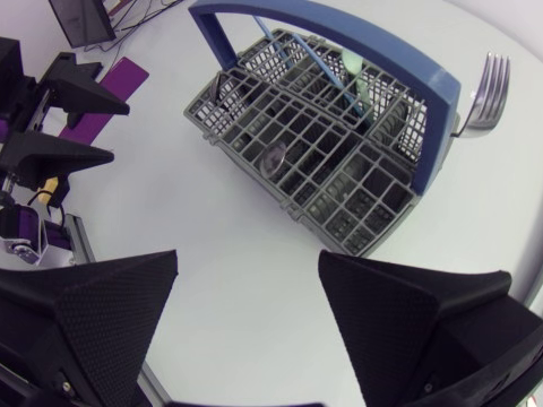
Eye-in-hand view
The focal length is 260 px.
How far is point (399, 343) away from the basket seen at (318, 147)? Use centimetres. About 15.4 centimetres.
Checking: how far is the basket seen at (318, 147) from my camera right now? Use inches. About 7.3 inches.
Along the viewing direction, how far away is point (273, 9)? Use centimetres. About 10.5 centimetres.
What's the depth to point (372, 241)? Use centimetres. About 15.3 centimetres.
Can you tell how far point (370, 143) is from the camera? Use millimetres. About 171 millimetres.
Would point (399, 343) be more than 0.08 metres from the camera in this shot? No.
